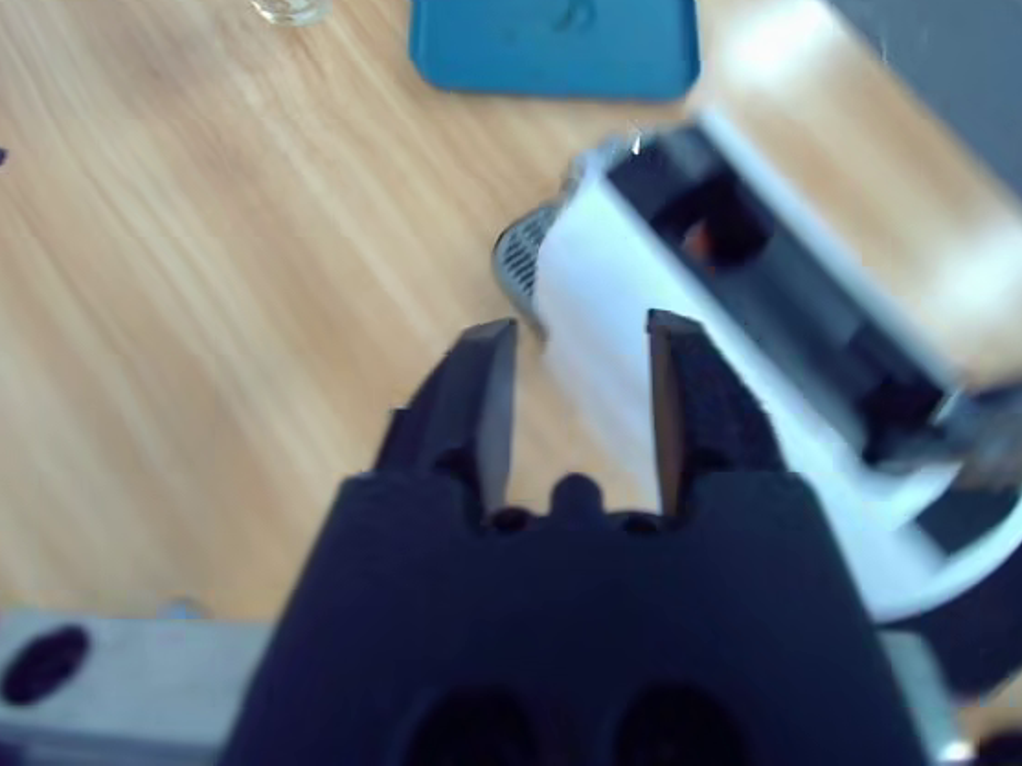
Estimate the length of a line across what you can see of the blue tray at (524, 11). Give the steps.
Physical size: about 24.1 cm
Opposite edges: (412, 1), (696, 19)
Size in pixels = sqrt((696 - 412)^2 + (19 - 1)^2) = 285 px
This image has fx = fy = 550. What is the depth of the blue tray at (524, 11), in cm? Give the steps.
Distance = focal length * physical size / size in pixels = 550 * 24.1 / 285 = 46.5 cm
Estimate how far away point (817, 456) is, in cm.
18.4
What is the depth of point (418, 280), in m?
0.402
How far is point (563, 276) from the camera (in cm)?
22.4
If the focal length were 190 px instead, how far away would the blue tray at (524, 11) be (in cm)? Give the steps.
Distance = focal length * physical size / size in pixels = 190 * 24.1 / 285 = 16.1 cm
